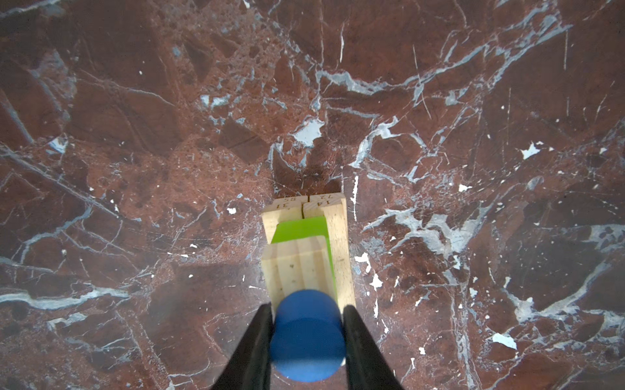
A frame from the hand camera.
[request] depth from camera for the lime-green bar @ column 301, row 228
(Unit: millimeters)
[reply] 118 millimetres
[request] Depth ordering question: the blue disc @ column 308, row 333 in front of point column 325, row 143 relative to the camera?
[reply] yes
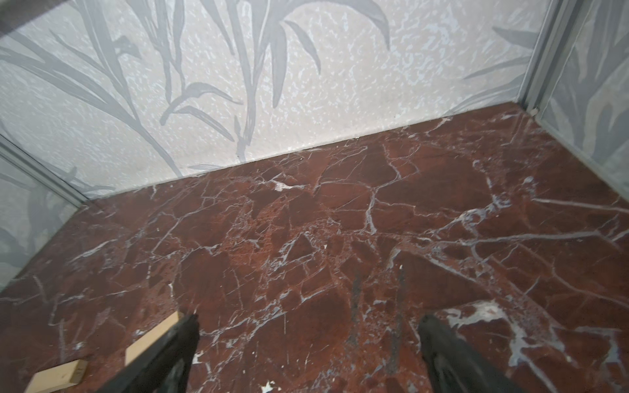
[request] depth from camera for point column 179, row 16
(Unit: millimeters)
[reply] 382 millimetres
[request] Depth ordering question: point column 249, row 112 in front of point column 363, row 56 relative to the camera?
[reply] no
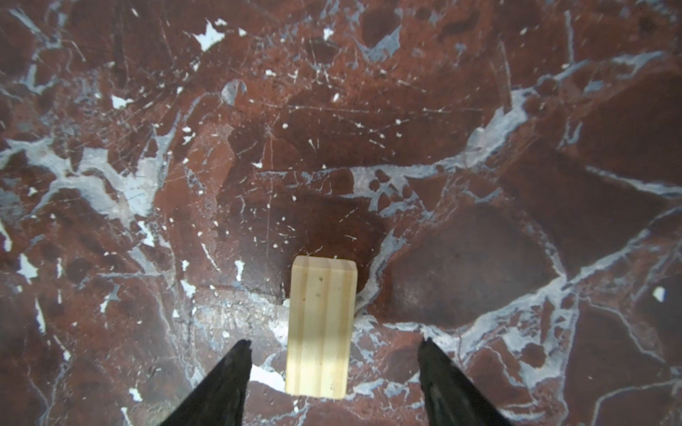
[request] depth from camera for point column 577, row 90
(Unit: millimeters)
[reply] 107 millimetres
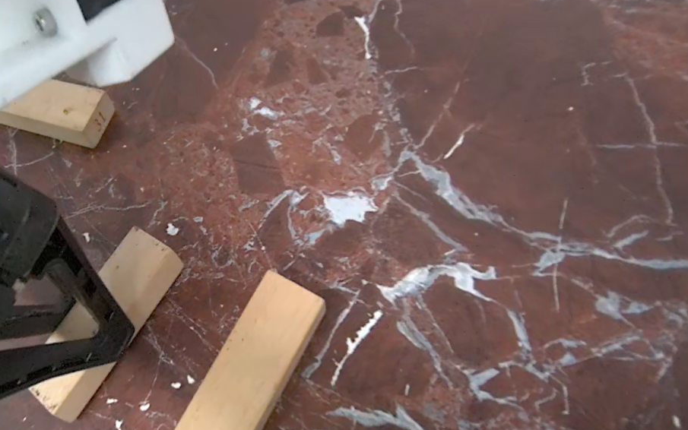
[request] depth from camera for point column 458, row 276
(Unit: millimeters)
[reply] 215 millimetres
